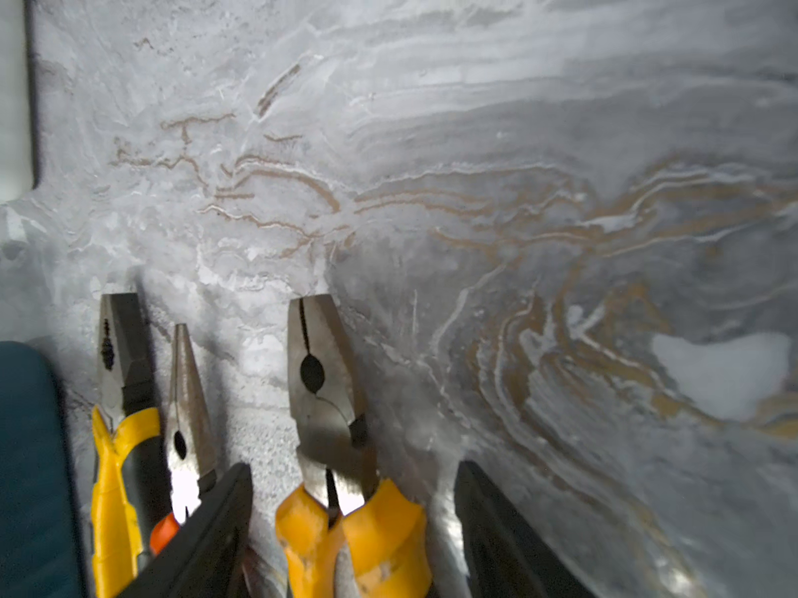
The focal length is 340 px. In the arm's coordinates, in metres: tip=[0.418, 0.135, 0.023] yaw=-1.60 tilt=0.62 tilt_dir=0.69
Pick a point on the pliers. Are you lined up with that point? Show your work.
Pliers: pixel (350, 507)
Where the gripper would land if it went straight down: (359, 483)
Error right in the picture: about -0.002 m
Error up in the picture: about -0.005 m
Picture right, in the arm's axes = (cos(yaw), sin(yaw)) = (cos(-1.60), sin(-1.60)) = (-0.029, -1.000)
Picture up, in the arm's axes = (-sin(yaw), cos(yaw)) = (1.000, -0.029)
Move = error right * picture right + error up * picture up = -0.002 * (-0.029, -1.000) + (-0.005) * (1.000, -0.029) = (-0.005, 0.002) m
New position = tip + move = (0.418, 0.135) + (-0.005, 0.002) = (0.413, 0.137) m
Distance to move = sqrt((-0.005)^2 + 0.002^2) = 0.005 m
Lined up (within 0.02 m)? 0.005 < 0.02, so yes
